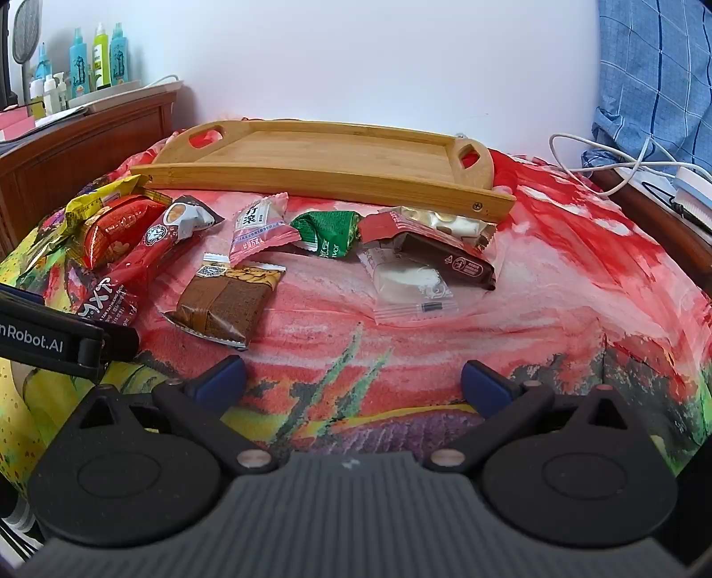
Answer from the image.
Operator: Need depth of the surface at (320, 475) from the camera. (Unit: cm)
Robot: Roughly 5 cm
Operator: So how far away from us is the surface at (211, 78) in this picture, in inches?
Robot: Roughly 24 in
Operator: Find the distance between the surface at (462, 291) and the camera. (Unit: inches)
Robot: Roughly 7 in
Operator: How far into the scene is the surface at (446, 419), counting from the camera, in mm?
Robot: Roughly 119 mm
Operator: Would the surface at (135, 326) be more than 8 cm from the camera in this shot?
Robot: Yes
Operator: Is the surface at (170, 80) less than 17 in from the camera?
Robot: No
